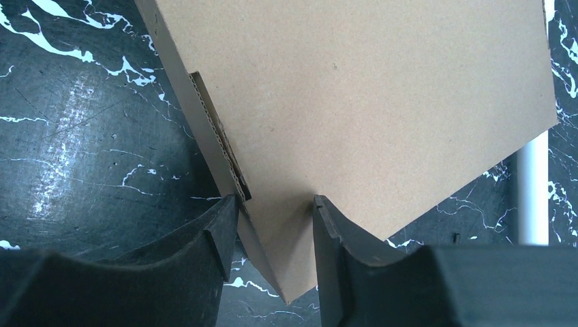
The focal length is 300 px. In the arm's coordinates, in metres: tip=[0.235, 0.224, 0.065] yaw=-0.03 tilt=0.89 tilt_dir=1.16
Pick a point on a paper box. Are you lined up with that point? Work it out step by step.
Paper box: pixel (374, 98)
Spot straight below the gripper: (274, 201)
Gap right in the picture ≈ 0.053 m
Gap up in the picture ≈ 0.054 m
Picture right, in the arm's axes = (cos(yaw), sin(yaw)) = (cos(-0.03), sin(-0.03)) = (1.000, -0.030)
Picture up, in the arm's axes = (-sin(yaw), cos(yaw)) = (0.030, 1.000)
Move = gap right * picture right + gap up * picture up = 0.053 * (1.000, -0.030) + 0.054 * (0.030, 1.000) = (0.055, 0.052) m
Goal = tip + move = (0.235, 0.224) + (0.055, 0.052) = (0.290, 0.276) m
Distance to move = sqrt(0.055^2 + 0.052^2) = 0.076 m
Lined up (within 0.02 m)? 0.076 >= 0.02, so no
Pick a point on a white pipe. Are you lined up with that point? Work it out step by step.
White pipe: pixel (532, 225)
Spot straight below the gripper: (274, 201)
Gap right in the picture ≈ 0.302 m
Gap up in the picture ≈ -0.056 m
Picture right, in the arm's axes = (cos(yaw), sin(yaw)) = (cos(-0.03), sin(-0.03)) = (1.000, -0.030)
Picture up, in the arm's axes = (-sin(yaw), cos(yaw)) = (0.030, 1.000)
Move = gap right * picture right + gap up * picture up = 0.302 * (1.000, -0.030) + (-0.056) * (0.030, 1.000) = (0.300, -0.065) m
Goal = tip + move = (0.235, 0.224) + (0.300, -0.065) = (0.535, 0.159) m
Distance to move = sqrt(0.300^2 + (-0.065)^2) = 0.307 m
Lined up (within 0.02 m)? 0.307 >= 0.02, so no
